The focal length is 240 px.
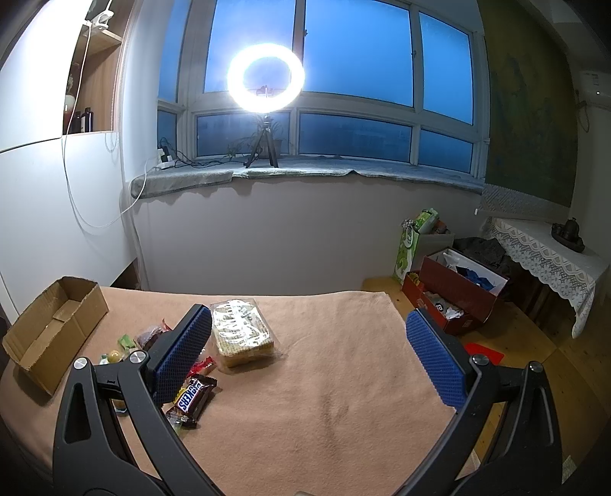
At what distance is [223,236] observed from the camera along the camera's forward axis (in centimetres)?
81.9

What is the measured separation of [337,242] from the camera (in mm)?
888

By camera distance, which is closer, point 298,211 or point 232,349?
point 232,349

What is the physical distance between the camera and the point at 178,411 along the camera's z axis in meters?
0.202

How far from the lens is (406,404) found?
9.08 inches

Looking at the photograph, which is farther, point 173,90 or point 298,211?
point 173,90

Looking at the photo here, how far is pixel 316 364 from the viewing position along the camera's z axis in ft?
0.995

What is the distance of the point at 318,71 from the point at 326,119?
0.360 metres

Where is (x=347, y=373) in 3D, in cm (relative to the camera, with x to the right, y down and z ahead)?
(5.7, 18.4, 28.9)

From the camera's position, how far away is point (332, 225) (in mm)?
858

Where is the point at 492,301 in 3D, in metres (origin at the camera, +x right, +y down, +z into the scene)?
(0.552, 0.177, 0.524)

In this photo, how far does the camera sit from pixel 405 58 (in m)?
1.237

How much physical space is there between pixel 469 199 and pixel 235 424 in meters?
1.148

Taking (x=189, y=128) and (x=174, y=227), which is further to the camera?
(x=189, y=128)

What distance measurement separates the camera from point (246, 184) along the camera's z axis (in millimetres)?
762

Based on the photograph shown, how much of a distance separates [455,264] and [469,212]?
363 mm

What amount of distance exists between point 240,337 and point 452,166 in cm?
200.7

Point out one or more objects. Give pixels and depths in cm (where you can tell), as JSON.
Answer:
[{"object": "lace-covered side table", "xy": [550, 248]}, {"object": "tripod", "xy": [267, 121], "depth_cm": 76.1}]
